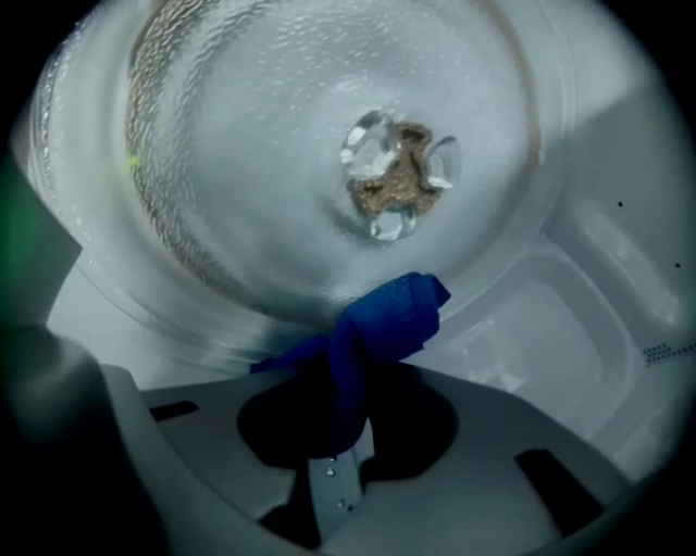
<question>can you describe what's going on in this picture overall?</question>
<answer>a gripper is holding a bunched-up blue cloth over a round clear glass plate that looks like a microwave turntable. the plate has three clear bumps around a brownish patch, and the surfaces around it are pale grey. the corners of the view are dark.</answer>
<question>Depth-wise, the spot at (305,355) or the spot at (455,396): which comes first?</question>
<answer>spot at (455,396)</answer>
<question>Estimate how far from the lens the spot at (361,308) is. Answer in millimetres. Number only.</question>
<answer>91</answer>
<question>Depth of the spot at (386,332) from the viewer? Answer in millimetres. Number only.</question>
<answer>89</answer>
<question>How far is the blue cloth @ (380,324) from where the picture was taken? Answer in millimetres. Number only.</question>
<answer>89</answer>
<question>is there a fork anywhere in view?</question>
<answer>no, there isn't one</answer>
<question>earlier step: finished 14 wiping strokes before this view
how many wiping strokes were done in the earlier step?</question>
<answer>14 wiping strokes were done.</answer>
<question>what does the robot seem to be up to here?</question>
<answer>it looks like it's wiping down the inside of a microwave with a cloth.</answer>
